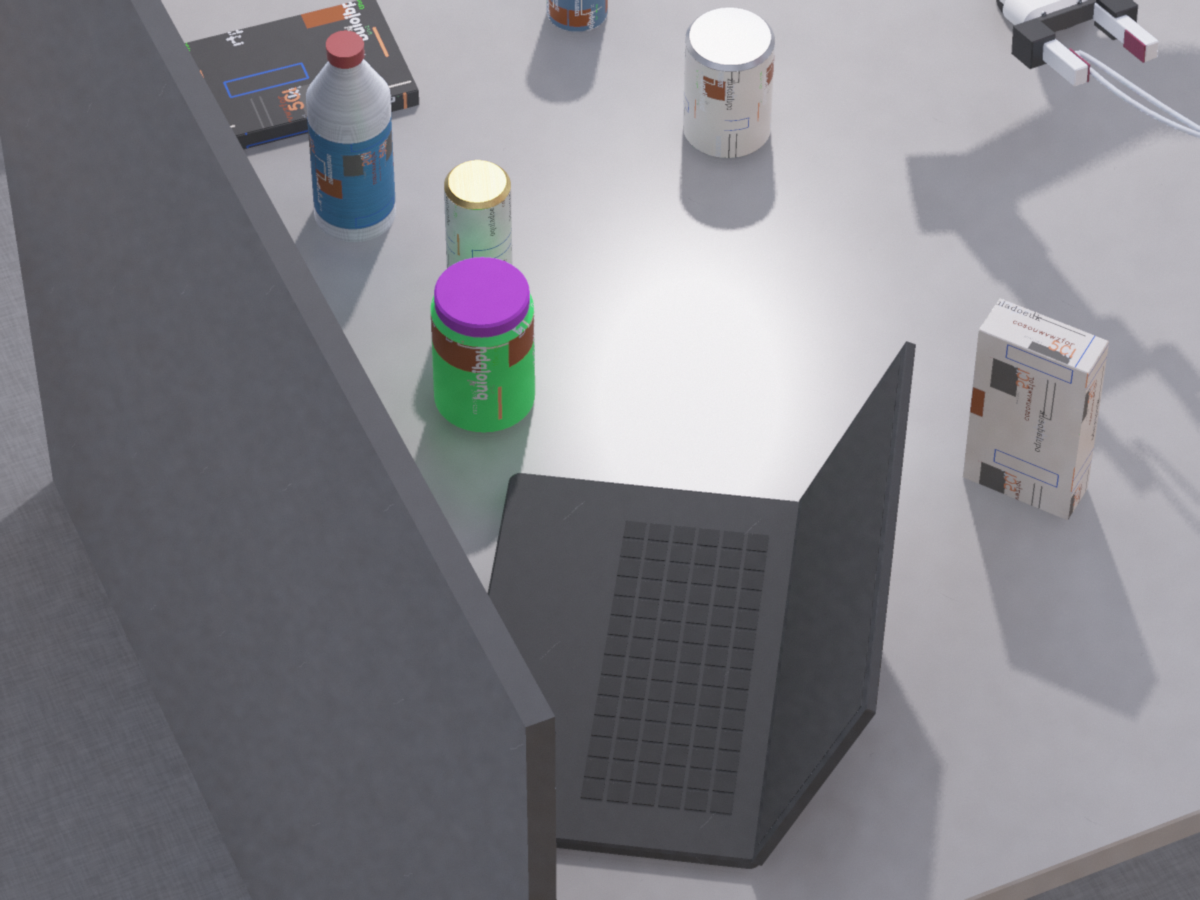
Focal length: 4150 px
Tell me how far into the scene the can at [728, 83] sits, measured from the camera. That's 3.40 m.
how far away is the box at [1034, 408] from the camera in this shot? Somewhere near 3.14 m.
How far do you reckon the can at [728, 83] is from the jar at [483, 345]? I get 0.36 m.
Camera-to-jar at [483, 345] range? Its depth is about 3.19 m.
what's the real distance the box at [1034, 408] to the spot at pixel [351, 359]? It comes to 0.62 m.
